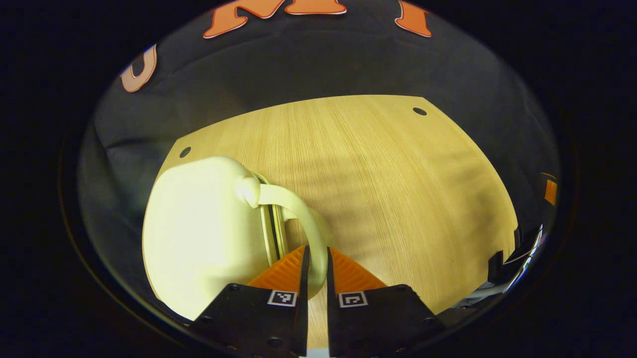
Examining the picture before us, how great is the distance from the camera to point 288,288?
0.081 m

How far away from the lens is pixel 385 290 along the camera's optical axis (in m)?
0.066

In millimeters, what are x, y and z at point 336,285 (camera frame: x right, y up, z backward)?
(12, -79, -85)

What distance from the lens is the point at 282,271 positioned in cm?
10.2

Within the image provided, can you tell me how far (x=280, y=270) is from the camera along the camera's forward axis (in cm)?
10.3

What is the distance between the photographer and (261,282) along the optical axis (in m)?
0.085

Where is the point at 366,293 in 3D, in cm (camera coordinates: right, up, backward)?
(2.7, -7.2, -6.7)

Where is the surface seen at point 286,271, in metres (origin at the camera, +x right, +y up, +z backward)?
(-0.024, -0.078, -0.102)

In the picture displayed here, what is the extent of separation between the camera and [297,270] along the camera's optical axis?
0.106m

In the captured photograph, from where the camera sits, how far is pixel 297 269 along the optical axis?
0.106 m

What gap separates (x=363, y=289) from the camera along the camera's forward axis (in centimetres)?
7.9

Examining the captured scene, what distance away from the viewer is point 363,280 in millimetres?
90
